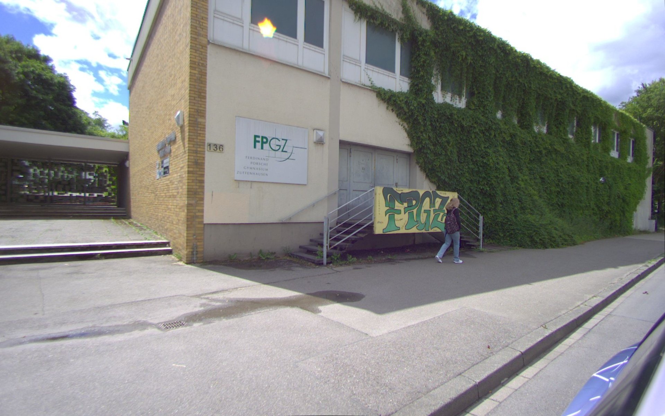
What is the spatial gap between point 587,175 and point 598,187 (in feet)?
6.55

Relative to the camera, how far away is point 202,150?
7.66 m

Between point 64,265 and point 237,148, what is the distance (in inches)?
163

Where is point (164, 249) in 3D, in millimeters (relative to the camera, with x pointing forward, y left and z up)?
(8634, 4109, -1107)

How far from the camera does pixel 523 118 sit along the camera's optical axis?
16.1 meters

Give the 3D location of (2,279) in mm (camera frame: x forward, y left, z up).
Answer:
(5632, 5336, -1183)

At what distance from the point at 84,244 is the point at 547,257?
1272 cm

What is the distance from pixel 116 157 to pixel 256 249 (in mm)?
16689

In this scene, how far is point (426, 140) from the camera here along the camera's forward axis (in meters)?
11.6

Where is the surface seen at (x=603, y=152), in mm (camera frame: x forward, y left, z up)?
(21346, -17108, 3064)

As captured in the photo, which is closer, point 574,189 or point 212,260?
point 212,260

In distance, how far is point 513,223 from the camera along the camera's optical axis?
45.2ft

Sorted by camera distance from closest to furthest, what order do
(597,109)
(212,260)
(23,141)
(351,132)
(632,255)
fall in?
1. (212,260)
2. (351,132)
3. (632,255)
4. (23,141)
5. (597,109)

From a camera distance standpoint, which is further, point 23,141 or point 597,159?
point 597,159

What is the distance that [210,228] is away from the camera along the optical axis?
25.7 feet

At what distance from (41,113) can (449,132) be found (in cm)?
3023

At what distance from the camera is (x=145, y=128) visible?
43.3 ft

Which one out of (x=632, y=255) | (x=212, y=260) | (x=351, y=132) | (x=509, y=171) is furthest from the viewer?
(x=509, y=171)

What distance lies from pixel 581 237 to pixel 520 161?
4895 millimetres

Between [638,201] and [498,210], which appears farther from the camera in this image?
[638,201]

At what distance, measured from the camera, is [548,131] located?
17279 mm

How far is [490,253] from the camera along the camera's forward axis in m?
10.8

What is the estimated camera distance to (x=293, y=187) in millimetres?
9066
